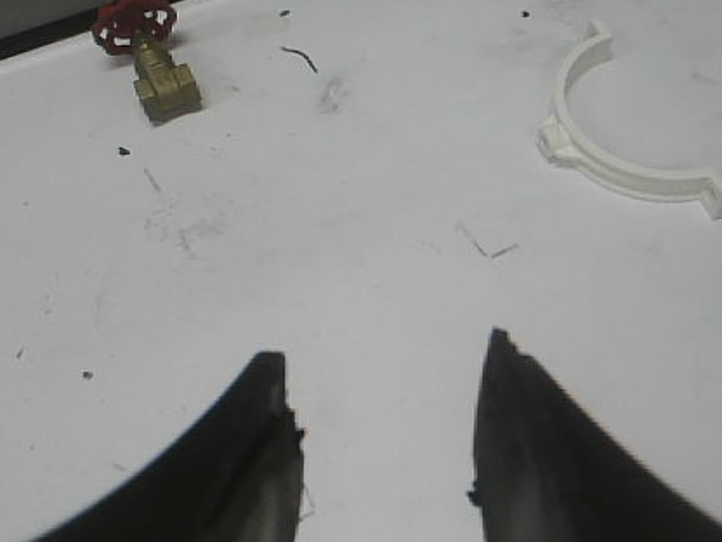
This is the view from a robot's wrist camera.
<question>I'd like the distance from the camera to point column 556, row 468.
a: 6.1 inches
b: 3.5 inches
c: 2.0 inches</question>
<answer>b</answer>
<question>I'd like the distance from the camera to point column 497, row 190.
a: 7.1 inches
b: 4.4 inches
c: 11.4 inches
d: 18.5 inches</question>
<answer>d</answer>
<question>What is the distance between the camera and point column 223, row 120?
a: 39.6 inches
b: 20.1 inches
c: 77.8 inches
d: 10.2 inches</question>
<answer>b</answer>
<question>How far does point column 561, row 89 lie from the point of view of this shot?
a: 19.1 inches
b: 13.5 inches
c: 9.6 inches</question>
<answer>a</answer>
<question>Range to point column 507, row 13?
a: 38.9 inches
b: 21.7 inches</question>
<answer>b</answer>
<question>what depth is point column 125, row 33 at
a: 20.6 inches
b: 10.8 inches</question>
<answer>a</answer>
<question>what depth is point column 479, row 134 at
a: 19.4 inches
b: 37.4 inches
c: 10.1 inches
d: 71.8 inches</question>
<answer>a</answer>
